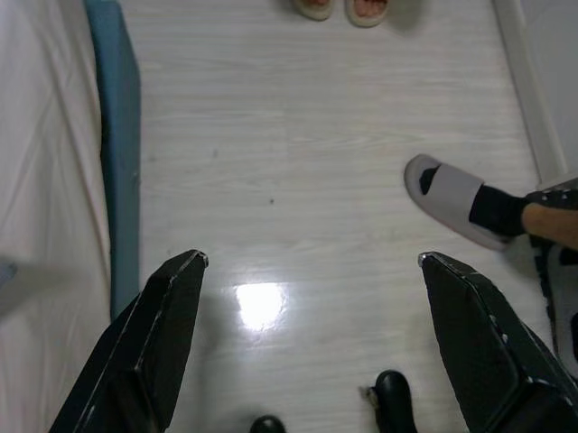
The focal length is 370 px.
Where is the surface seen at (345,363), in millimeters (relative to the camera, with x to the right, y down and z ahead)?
(103, 281, 697)

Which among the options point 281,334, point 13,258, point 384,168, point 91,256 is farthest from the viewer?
point 384,168

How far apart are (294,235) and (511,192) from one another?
1.710ft

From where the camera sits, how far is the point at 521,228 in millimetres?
695

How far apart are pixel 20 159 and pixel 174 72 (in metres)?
0.576

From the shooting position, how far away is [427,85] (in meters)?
0.882

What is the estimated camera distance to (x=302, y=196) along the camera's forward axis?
0.771 meters

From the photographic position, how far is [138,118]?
73.6 cm

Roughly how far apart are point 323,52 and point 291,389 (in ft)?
2.424

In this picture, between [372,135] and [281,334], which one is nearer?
[281,334]

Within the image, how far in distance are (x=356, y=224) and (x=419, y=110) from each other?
32.8 cm

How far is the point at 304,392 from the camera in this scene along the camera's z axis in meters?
0.675

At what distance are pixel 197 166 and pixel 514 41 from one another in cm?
81.4

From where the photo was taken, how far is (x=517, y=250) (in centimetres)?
80.8

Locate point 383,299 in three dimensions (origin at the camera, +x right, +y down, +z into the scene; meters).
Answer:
(0.185, 0.166, 0.738)

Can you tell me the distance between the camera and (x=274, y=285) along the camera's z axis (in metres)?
0.718

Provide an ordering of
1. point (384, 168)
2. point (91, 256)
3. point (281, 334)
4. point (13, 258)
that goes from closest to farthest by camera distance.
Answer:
point (13, 258)
point (91, 256)
point (281, 334)
point (384, 168)

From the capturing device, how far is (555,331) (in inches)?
29.58

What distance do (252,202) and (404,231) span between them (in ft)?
1.069

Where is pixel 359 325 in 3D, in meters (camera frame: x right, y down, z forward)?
(0.134, 0.214, 0.720)

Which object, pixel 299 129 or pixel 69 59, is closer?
pixel 69 59

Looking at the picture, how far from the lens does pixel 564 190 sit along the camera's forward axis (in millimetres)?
805

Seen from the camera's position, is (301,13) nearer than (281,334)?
No
